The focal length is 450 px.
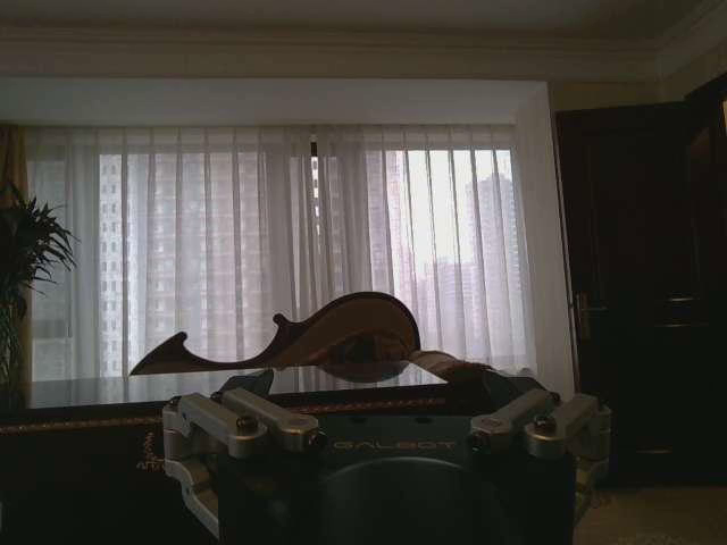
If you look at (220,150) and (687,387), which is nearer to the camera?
(687,387)

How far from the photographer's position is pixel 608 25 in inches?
94.90

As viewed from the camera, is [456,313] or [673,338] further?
[456,313]

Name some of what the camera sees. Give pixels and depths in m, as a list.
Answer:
- table (102, 397): 0.922 m

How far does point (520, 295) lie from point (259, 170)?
2125 millimetres

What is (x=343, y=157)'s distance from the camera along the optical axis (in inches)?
128.47

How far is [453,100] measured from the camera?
9.003ft

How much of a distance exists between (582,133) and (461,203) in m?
1.078

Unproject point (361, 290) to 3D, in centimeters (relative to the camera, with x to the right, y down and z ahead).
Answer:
(2.1, 10.2, 316.9)

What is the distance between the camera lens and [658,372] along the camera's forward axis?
2.230 meters

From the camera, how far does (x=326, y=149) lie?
128.08 inches

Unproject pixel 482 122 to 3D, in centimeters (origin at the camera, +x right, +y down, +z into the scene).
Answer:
(88.9, -111.0, 318.8)

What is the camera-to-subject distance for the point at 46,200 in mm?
2990

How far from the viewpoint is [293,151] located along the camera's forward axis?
320.8 centimetres

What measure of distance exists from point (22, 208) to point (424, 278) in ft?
8.083

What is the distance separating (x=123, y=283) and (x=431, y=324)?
2.153 m

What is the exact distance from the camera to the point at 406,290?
3.219 m

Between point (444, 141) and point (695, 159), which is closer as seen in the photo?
point (695, 159)
